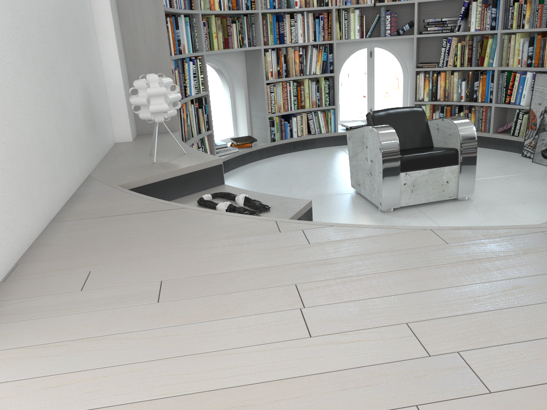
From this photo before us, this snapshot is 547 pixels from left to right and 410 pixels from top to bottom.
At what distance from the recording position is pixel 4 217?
162 cm

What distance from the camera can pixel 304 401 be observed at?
956mm

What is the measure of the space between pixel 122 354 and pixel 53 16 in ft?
6.46

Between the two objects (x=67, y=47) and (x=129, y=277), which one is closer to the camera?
(x=129, y=277)

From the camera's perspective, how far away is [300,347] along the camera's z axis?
3.67 feet

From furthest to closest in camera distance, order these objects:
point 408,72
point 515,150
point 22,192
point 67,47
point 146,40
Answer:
point 408,72 → point 515,150 → point 146,40 → point 67,47 → point 22,192

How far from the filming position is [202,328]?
1.22 metres

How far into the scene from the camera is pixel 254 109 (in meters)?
5.68

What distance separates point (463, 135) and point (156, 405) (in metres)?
3.37

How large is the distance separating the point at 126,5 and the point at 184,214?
2.29 meters

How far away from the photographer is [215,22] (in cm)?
483

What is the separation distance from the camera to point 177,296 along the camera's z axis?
4.53 feet

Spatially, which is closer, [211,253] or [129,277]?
[129,277]

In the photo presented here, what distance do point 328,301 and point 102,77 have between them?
2752mm

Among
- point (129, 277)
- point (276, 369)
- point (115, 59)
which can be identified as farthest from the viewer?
point (115, 59)

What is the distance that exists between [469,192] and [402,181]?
620 mm

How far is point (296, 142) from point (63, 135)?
3.72 meters

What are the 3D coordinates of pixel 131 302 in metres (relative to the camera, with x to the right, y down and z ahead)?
(-0.41, 0.32, 1.37)

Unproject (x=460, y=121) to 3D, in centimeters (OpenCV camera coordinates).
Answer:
(149, -55, 377)

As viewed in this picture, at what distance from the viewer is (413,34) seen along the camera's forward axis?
18.4 ft

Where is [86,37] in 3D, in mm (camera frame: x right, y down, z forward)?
(-1209, -993, 3059)

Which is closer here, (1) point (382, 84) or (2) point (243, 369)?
(2) point (243, 369)

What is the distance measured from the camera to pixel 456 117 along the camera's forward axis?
12.6ft
